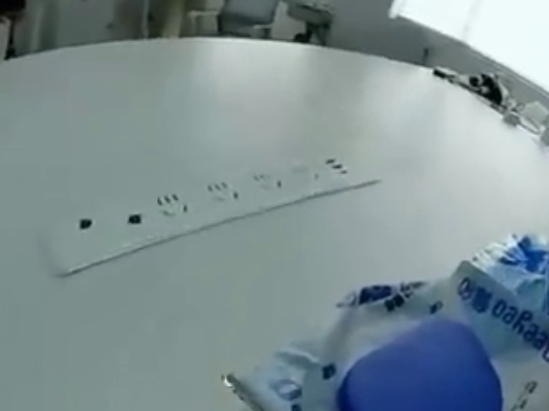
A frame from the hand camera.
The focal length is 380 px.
(1) The surface at (339,23) to the surface at (312,73), how far?
Solution: 245.7 cm
(2) How far is the surface at (509,332) from where the picture was taken?
Solution: 19.5 cm
(3) Along the viewing direction, how far away is the surface at (339,23)?
Solution: 275.5 cm
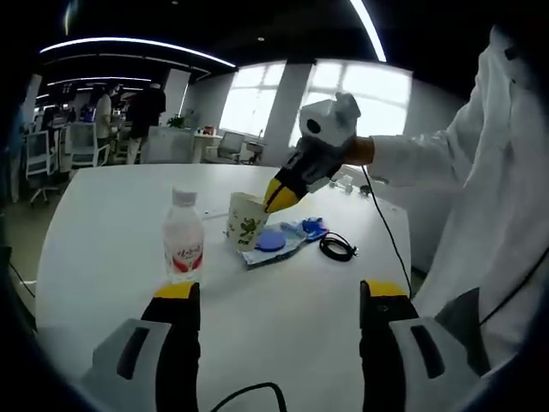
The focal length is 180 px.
(4) The surface at (248,292) to the surface at (242,107), how far?
Solution: 424.3 cm
(5) How far is the surface at (331,279) from where the picture was taken?
Solution: 38.0 cm
(6) Along the viewing direction, how far away is the surface at (248,292)?
Solution: 29.0 cm
